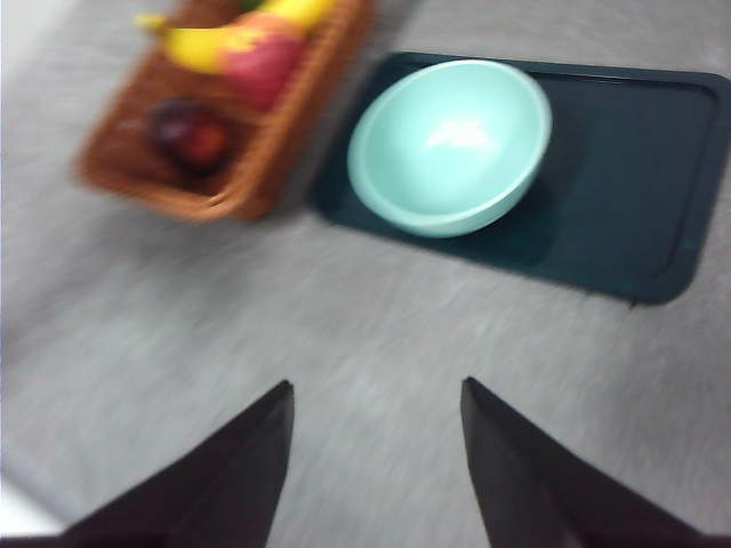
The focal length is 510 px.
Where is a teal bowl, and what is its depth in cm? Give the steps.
Pixel: (448, 148)
Edges: (405, 231), (490, 62)
Apparent size = √((490 − 405)² + (231 − 62)²) = 189 px
True size ≈ 12.6 cm
Depth = focal length × true size ÷ apparent size = 510 × 12.6 ÷ 189 = 34.0 cm
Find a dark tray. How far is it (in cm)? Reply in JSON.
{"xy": [612, 217], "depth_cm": 32.0}
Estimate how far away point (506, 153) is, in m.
0.350
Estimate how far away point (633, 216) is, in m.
0.315
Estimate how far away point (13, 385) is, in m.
0.439
